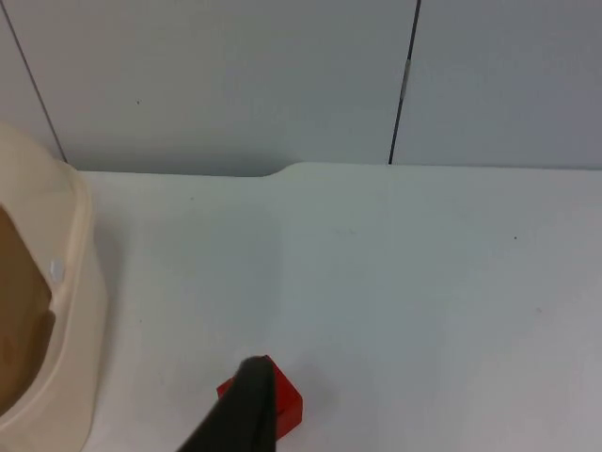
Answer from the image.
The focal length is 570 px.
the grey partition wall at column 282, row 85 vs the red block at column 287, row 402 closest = The red block.
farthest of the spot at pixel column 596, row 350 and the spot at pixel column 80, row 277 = The spot at pixel column 596, row 350.
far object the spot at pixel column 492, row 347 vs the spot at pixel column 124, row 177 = The spot at pixel column 124, row 177.
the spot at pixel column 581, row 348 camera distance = 0.524 meters.
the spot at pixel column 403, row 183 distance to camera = 0.665 meters.
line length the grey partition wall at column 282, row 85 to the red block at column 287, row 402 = 0.325 meters.
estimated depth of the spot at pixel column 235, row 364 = 0.515 meters.
